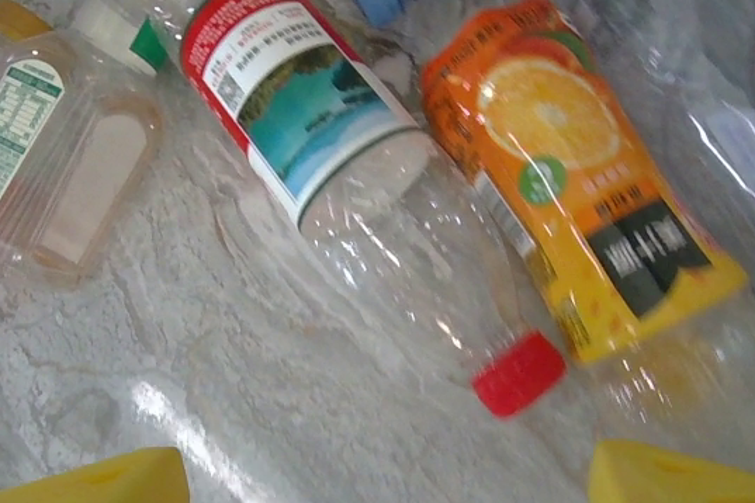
What's the actual width across the orange juice bottle?
A: 2 centimeters
B: 5 centimeters
C: 3 centimeters
B
Which is the more faraway one, the green-white label or the orange juice bottle?
A: the orange juice bottle
B: the green-white label
B
What does the orange juice bottle measure lengthwise?
A: 40 centimeters
B: 19 centimeters
B
